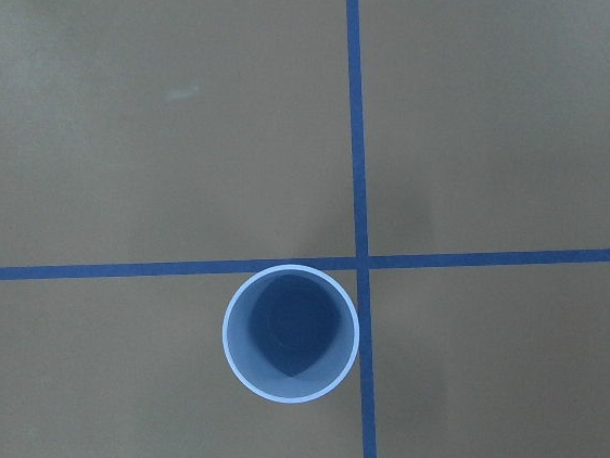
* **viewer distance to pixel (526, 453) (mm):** 385
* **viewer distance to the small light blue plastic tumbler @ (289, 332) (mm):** 396
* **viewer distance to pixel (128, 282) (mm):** 408
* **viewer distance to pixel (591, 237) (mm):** 396
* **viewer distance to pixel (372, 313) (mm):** 399
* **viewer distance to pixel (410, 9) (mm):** 418
